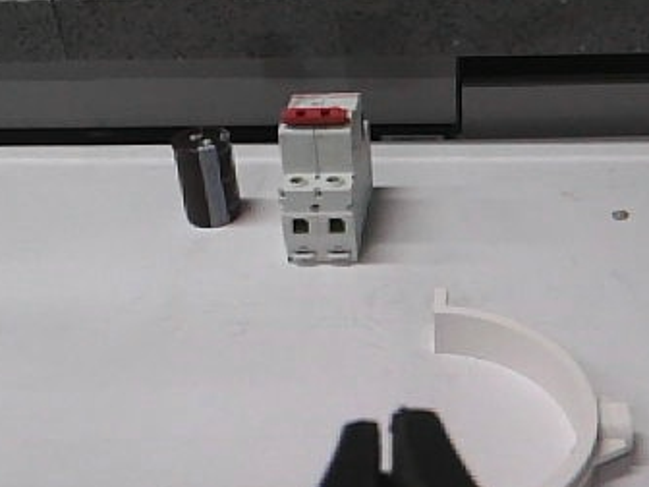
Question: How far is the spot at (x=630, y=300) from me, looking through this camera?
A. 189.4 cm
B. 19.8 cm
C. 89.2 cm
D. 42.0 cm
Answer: D

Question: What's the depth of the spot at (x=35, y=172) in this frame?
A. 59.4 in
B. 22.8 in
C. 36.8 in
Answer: B

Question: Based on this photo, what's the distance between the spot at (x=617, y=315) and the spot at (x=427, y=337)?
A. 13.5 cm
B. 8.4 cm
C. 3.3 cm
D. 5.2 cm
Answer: B

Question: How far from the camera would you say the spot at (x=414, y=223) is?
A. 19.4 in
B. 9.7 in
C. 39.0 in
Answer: A

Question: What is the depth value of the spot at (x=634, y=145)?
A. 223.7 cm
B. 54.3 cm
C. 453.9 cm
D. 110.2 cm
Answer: B

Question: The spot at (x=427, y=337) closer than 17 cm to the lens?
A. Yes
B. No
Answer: B

